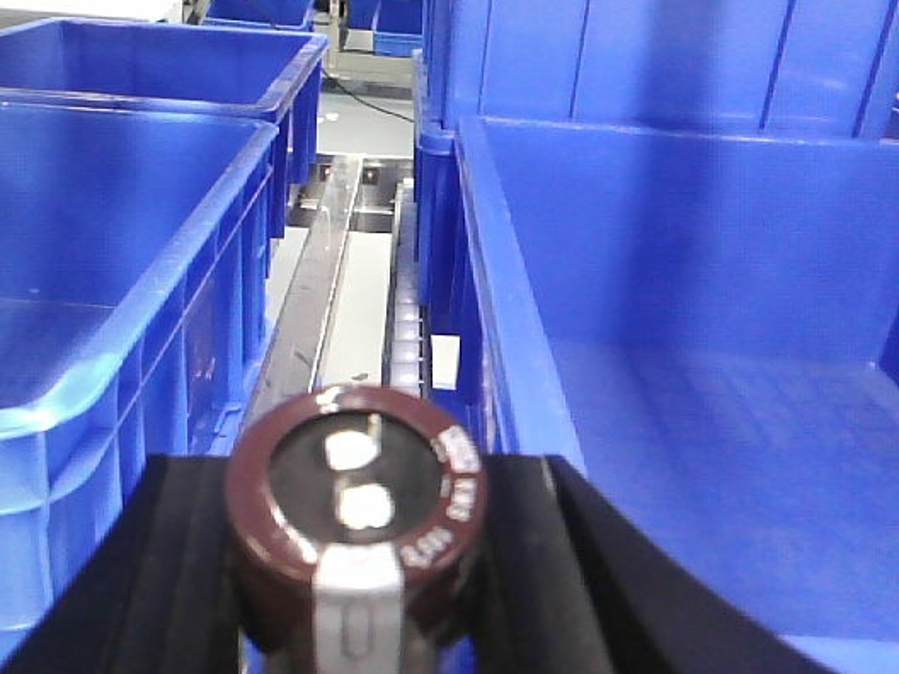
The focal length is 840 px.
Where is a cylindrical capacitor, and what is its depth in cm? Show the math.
Position in the image: (356, 485)
Edges: (237, 554), (474, 554)
Size in the image = 474 − 237 = 237 px
Physical size ≈ 2.5 cm
Distance from the camera = focal length × physical size ÷ size in the image = 840 × 2.5 ÷ 237 = 8.9 cm
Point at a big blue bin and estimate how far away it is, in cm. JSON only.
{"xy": [38, 273], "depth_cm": 63.8}
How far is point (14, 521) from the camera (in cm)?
23.9
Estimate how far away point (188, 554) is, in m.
0.091
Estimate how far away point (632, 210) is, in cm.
57.9
